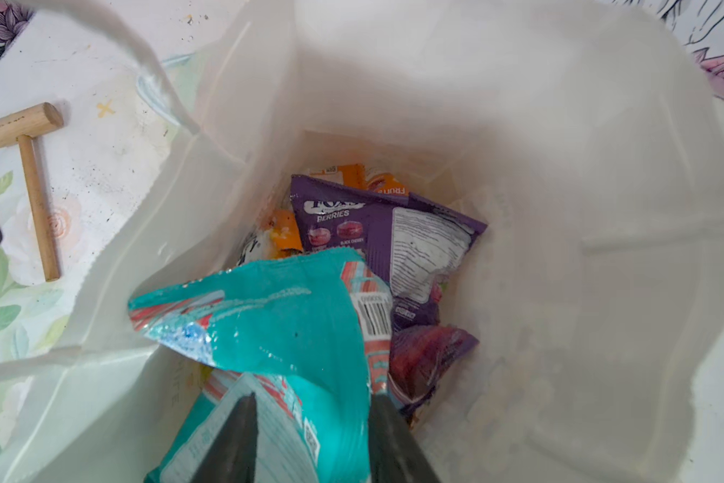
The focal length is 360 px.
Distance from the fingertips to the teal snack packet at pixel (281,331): 3.3 cm.
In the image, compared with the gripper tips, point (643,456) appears lower.
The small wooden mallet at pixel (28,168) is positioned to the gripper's left.
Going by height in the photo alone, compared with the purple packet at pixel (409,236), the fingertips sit lower.
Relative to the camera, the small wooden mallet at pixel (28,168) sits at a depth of 39.0 cm.
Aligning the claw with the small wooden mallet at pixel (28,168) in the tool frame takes 29.9 cm to the left and 5.1 cm down.
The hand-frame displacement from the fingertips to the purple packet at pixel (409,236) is 6.3 cm to the right, 2.8 cm down and 13.2 cm forward.
